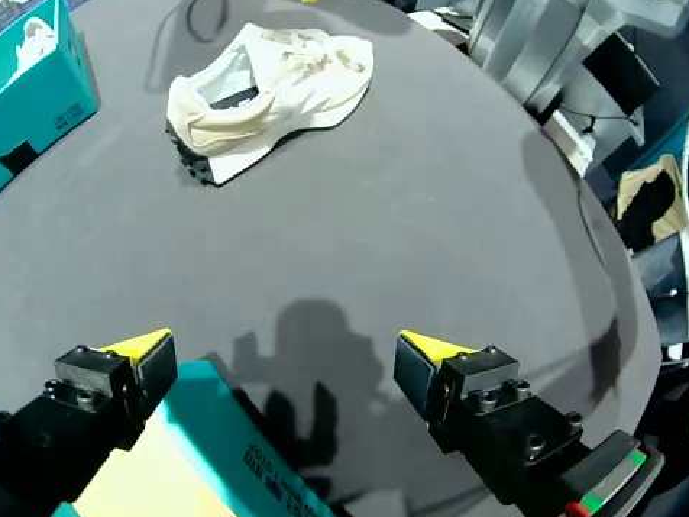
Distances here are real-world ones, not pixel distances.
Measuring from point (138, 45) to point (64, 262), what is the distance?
0.41 meters

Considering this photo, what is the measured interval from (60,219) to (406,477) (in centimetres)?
50.4

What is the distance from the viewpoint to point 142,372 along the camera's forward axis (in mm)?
68

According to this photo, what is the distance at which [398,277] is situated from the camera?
1.033ft

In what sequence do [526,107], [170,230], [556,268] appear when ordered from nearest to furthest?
[170,230] → [556,268] → [526,107]

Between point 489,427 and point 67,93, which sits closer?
point 489,427

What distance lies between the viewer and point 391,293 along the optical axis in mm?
309

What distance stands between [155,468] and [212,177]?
27.8 cm

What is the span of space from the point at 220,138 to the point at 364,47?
0.763 ft

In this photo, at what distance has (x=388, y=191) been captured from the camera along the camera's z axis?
341mm

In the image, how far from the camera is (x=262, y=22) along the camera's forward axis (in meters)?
0.41

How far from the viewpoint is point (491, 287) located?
1.081ft

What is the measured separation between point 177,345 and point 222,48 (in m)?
0.44

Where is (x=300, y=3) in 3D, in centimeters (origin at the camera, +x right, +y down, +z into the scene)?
(-6.8, -49.5, 44.3)

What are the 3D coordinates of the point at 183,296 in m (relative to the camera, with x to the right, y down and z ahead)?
(-0.157, 0.040, 0.271)

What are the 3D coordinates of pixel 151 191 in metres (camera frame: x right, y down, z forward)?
(-0.219, -0.073, 0.294)

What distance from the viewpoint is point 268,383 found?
0.26 m

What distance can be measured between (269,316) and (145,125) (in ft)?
0.99

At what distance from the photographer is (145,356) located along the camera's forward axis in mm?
72

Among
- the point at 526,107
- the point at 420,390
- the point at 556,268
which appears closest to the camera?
the point at 420,390

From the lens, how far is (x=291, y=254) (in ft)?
0.99

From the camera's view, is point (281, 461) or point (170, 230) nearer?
point (281, 461)

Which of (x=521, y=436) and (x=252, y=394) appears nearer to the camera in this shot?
(x=521, y=436)
